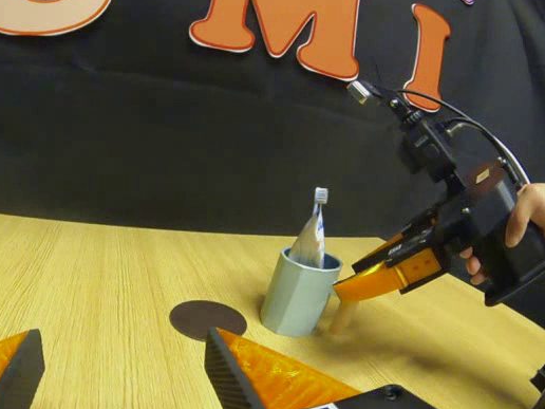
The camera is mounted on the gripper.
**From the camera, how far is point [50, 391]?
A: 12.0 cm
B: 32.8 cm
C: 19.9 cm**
C: 19.9 cm

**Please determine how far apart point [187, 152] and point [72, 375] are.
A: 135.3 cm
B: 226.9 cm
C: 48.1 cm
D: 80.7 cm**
C: 48.1 cm

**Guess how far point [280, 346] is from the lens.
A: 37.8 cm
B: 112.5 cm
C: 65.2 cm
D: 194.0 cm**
A: 37.8 cm

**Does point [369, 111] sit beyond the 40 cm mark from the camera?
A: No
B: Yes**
B: Yes

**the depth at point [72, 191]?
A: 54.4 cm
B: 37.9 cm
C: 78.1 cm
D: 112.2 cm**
A: 54.4 cm

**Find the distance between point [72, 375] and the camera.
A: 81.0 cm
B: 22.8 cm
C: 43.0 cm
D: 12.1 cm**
B: 22.8 cm

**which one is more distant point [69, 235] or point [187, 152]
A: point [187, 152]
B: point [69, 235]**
A: point [187, 152]

